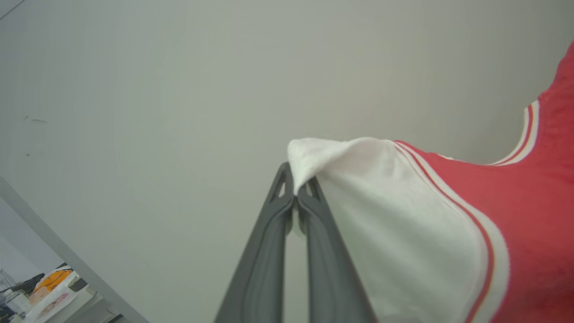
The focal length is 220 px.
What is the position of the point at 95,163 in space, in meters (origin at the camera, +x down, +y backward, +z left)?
(0.019, -0.390, 0.353)

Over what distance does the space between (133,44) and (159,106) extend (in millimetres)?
105

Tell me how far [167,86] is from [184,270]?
0.363 m

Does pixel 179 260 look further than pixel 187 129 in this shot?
Yes

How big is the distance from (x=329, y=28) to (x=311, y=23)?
3.2 centimetres

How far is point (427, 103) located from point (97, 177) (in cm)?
62.5

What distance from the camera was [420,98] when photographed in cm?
39.2

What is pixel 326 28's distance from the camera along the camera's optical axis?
14.14 inches

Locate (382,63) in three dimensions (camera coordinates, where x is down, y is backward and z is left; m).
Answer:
(-0.156, -0.377, -0.166)

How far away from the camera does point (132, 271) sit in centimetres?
44.0

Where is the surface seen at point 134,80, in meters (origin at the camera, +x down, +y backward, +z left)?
(-0.122, -0.362, 0.257)

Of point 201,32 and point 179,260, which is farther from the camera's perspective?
point 179,260

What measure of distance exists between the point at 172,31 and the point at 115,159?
0.248 m

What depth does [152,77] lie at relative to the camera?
1.186ft

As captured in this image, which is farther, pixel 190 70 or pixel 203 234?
pixel 203 234

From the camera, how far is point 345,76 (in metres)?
0.380

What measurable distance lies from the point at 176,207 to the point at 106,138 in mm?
176

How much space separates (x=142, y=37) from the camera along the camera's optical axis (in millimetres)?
347

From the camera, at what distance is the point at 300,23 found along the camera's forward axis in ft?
1.166

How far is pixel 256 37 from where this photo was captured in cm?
35.7

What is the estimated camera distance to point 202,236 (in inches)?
16.90
